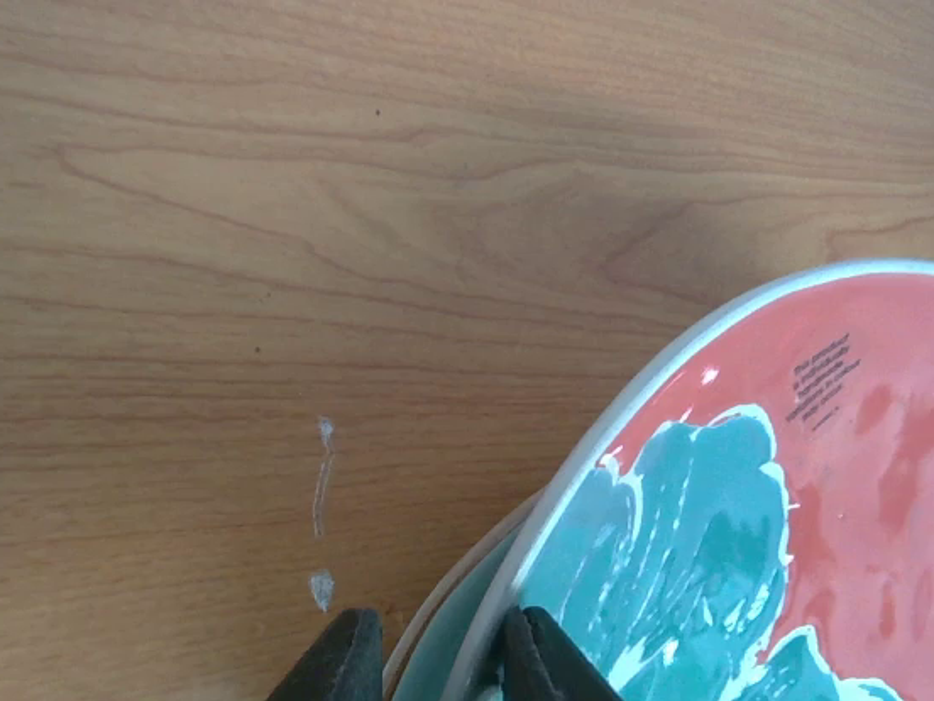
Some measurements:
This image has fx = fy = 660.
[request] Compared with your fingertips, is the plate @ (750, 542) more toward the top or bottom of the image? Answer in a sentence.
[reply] The plate @ (750, 542) is closer to the top edge than the fingertips.
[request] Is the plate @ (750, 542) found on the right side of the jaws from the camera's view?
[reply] Yep.
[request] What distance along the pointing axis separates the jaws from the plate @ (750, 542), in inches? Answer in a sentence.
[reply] The forward offset of the plate @ (750, 542) from the gripper's fingertips along the gripper's axis is 1.6 in.
